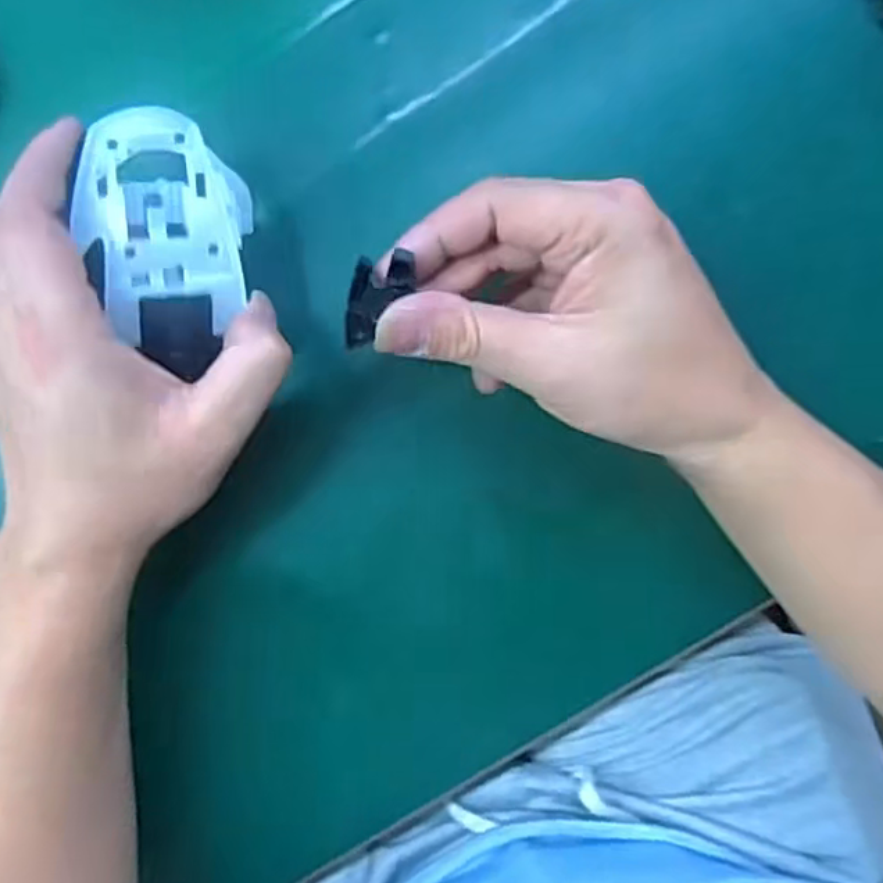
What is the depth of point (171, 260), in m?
0.291
